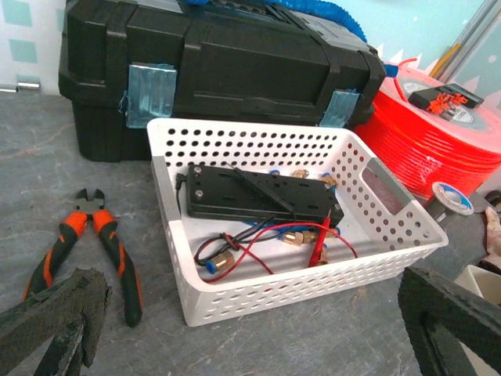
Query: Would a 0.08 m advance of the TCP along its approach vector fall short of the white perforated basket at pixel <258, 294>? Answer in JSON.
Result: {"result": true}
